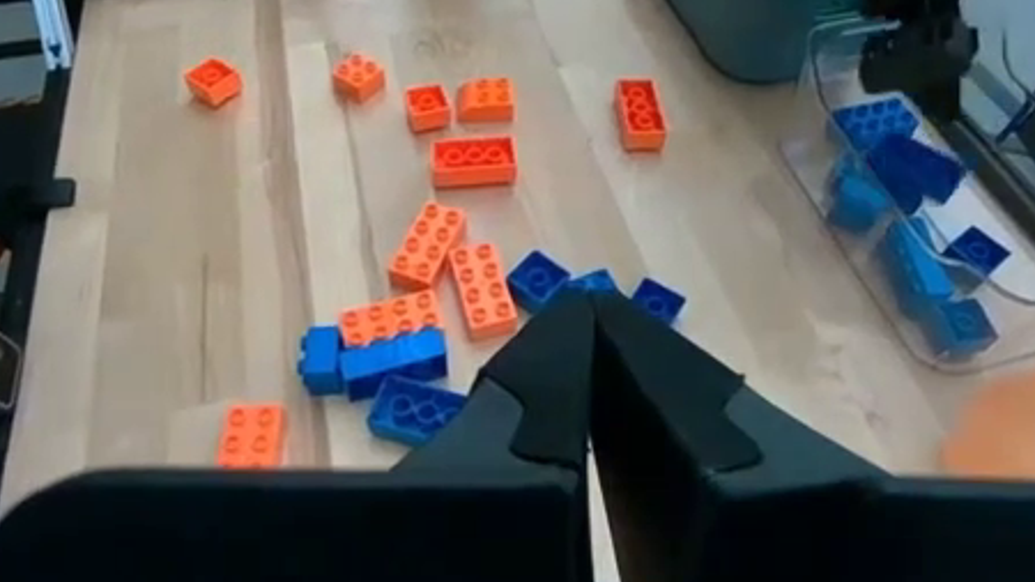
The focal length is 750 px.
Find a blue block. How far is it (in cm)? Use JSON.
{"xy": [417, 408], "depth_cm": 44.4}
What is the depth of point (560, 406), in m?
0.069
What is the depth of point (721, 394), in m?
0.072
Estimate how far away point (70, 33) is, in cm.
66.5
